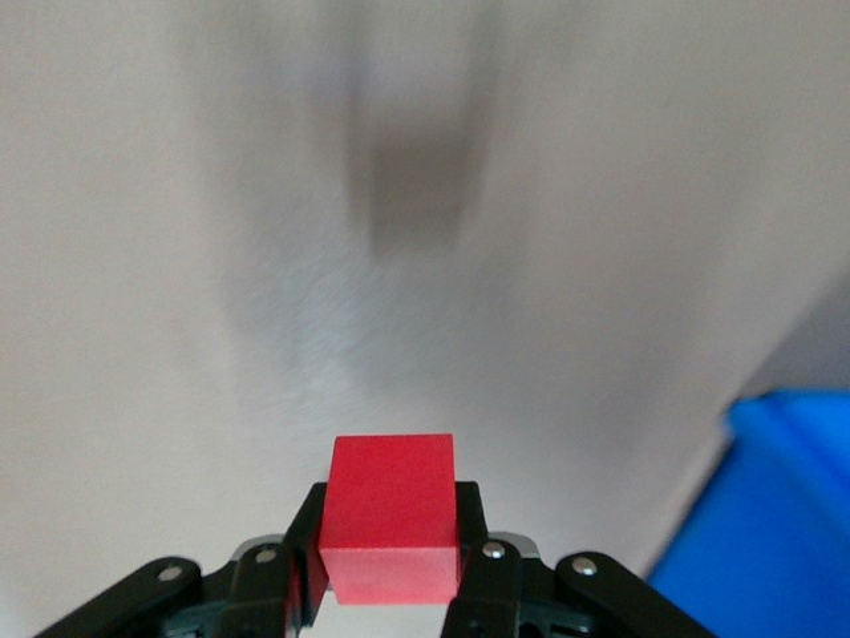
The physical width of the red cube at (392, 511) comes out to four centimetres.
